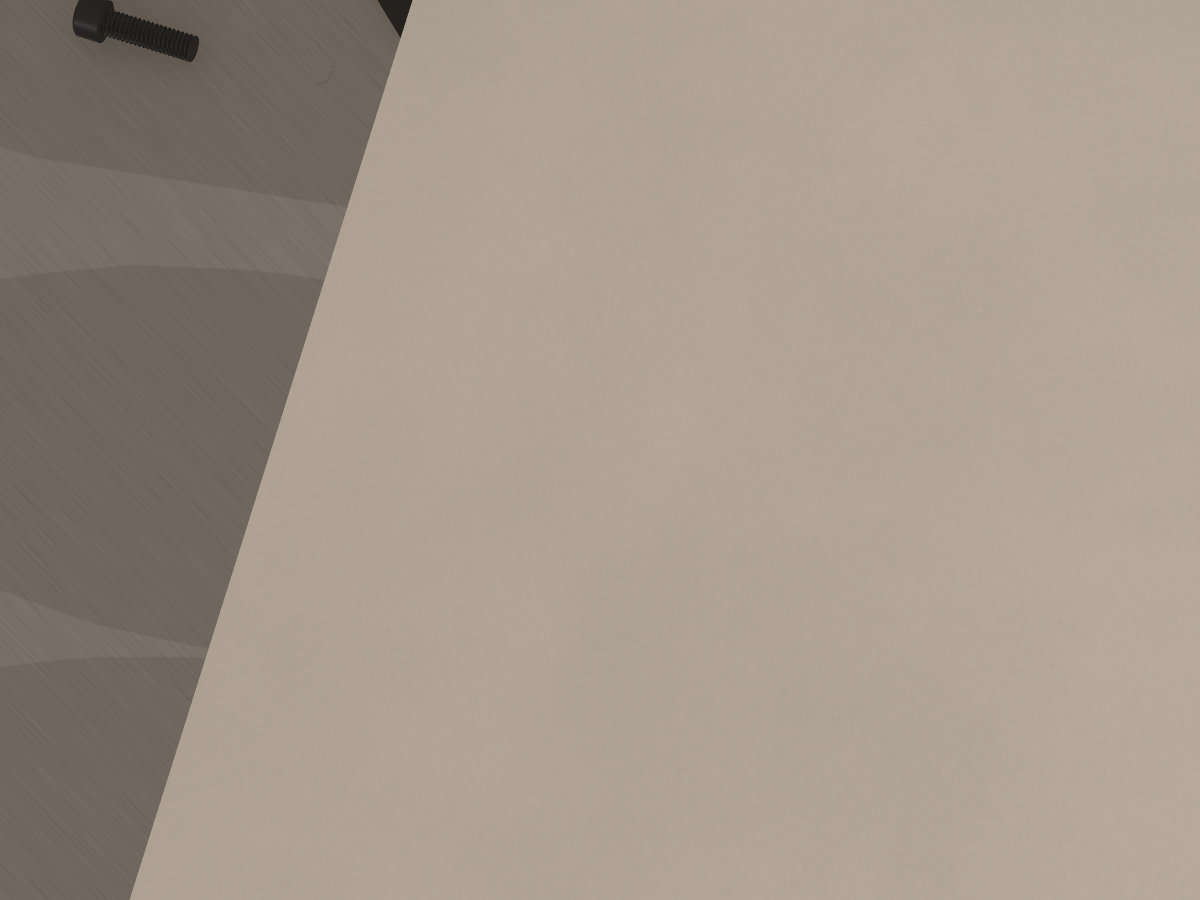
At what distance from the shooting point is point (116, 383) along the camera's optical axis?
42.1 cm

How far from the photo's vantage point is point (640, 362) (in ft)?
0.823

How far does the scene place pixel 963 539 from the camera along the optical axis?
0.250 metres

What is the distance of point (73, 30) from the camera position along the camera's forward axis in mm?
419

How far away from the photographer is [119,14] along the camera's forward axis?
42.0cm

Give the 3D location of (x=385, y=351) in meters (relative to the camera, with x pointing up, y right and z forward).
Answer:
(0.013, -0.027, 0.251)

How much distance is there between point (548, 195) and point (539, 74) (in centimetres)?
1.6

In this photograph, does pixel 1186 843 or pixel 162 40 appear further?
pixel 162 40

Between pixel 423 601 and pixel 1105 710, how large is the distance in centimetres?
8.7

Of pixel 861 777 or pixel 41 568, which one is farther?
pixel 41 568

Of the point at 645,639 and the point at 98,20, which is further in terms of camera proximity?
the point at 98,20

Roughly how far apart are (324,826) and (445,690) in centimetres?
2.3

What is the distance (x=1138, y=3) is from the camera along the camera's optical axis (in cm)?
25.4

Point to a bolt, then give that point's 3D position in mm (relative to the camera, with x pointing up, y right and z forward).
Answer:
(130, 30), at (89, -99, 418)

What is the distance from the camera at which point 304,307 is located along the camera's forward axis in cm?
42.2

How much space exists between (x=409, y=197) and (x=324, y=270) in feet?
0.570

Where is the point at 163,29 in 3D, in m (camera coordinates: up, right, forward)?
(0.089, -0.093, 0.419)

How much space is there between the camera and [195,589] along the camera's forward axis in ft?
1.372
